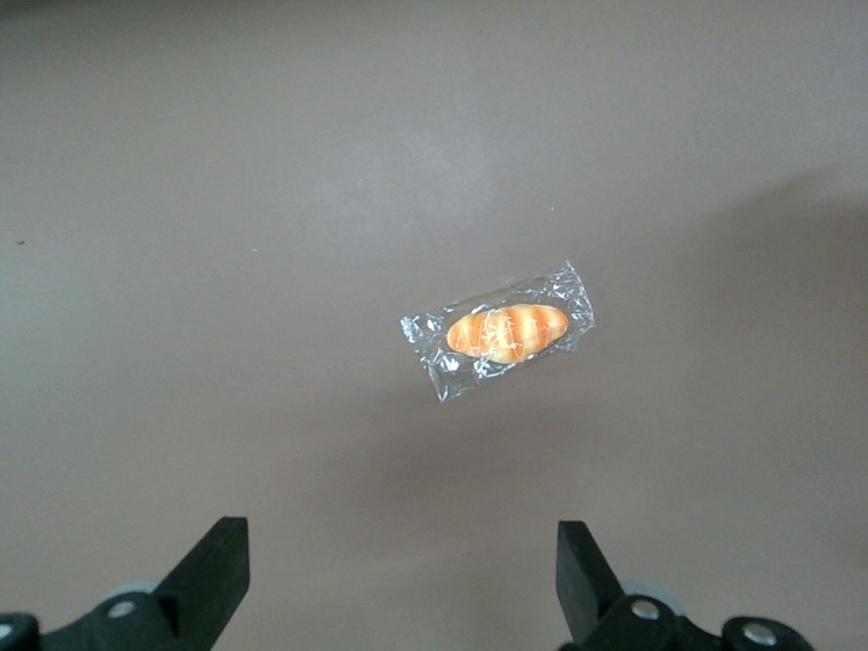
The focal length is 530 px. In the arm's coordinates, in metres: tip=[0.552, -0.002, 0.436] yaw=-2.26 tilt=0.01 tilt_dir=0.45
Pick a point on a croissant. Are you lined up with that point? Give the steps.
Croissant: pixel (505, 335)
Where the gripper would land: (426, 315)
Error right in the picture ≈ 0.085 m
Error up in the picture ≈ -0.018 m
Picture right, in the arm's axes = (cos(yaw), sin(yaw)) = (cos(-2.26), sin(-2.26)) = (-0.636, -0.772)
Picture up, in the arm's axes = (-sin(yaw), cos(yaw)) = (0.772, -0.636)
Move = error right · picture right + error up · picture up = 0.085 · (-0.636, -0.772) + (-0.018) · (0.772, -0.636) = (-0.068, -0.054) m
Goal = tip + move = (0.552, -0.002) + (-0.068, -0.054) = (0.484, -0.056) m
Distance to move = √((-0.068)² + (-0.054)²) = 0.087 m
Lined up (within 0.02 m)? 0.087 ≥ 0.02, so no
